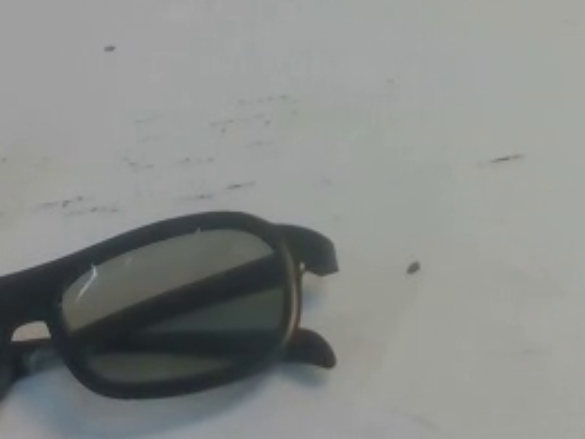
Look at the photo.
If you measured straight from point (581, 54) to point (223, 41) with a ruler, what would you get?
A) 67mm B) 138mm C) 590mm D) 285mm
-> B) 138mm
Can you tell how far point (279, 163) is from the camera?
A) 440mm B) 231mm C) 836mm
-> A) 440mm
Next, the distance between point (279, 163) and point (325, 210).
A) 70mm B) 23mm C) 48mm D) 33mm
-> D) 33mm
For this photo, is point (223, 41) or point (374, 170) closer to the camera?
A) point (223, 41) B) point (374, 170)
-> B) point (374, 170)
